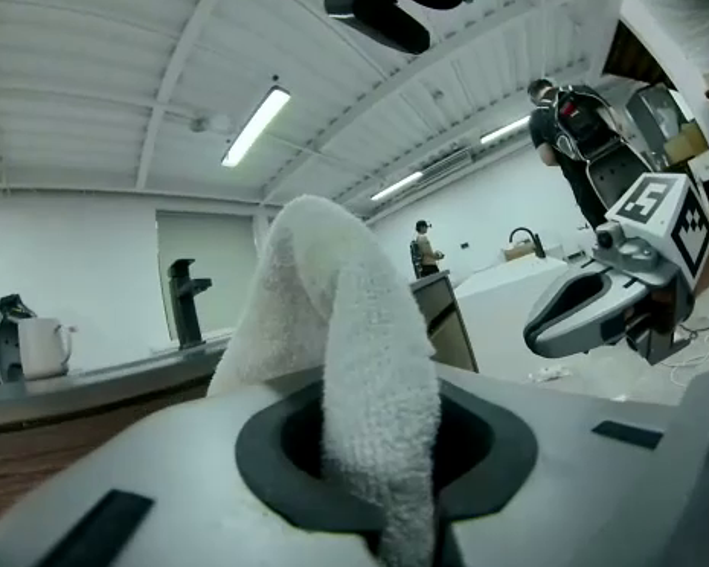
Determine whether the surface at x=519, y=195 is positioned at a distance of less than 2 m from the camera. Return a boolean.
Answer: false
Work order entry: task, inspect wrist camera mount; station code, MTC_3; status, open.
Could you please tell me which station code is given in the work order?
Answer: Station code MTC_3.
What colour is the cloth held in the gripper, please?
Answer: The cloth is white.
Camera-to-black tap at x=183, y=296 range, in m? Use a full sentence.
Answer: The black tap at x=183, y=296 is at a depth of 0.45 m.
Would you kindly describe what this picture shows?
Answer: A gripper holds a fluffy cloth in a room with a sloping ceiling and strip lights, with another gripper bearing black-and-white markers at the right and two people in the background.
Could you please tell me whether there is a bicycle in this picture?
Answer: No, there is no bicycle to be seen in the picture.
